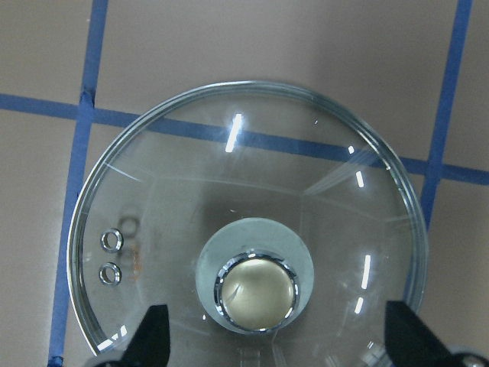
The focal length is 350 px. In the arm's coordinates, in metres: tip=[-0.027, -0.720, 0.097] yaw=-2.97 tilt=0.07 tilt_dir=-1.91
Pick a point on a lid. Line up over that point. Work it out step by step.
Lid: at (248, 206)
Where the gripper would land: (271, 301)
Offset right in the picture ≈ -0.007 m
Offset up in the picture ≈ 0.039 m
Picture right, in the arm's axes = (cos(yaw), sin(yaw)) = (cos(-2.97), sin(-2.97)) = (-0.985, -0.171)
Picture up, in the arm's axes = (-sin(yaw), cos(yaw)) = (0.171, -0.985)
Move = offset right × picture right + offset up × picture up = -0.007 × (-0.985, -0.171) + 0.039 × (0.171, -0.985) = (0.014, -0.037) m
New position = tip + move = (-0.027, -0.720) + (0.014, -0.037) = (-0.013, -0.757) m
Length of the move = √(0.014² + (-0.037)²) = 0.040 m
Lined up before moving (within 0.02 m)? 0.040 ≥ 0.02, so no
